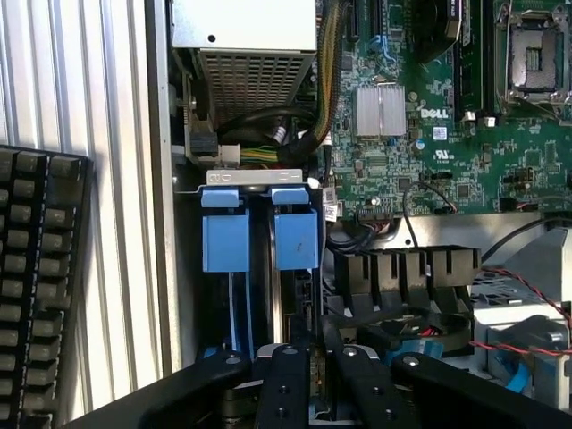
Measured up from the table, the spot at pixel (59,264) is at 39 mm.
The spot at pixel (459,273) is 89 mm above the table.
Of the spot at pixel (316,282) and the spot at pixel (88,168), the spot at pixel (88,168) is lower.
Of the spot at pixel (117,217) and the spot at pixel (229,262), the spot at pixel (117,217) is lower.
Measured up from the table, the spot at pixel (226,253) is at 158 mm.
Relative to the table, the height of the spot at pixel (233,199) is 162 mm.
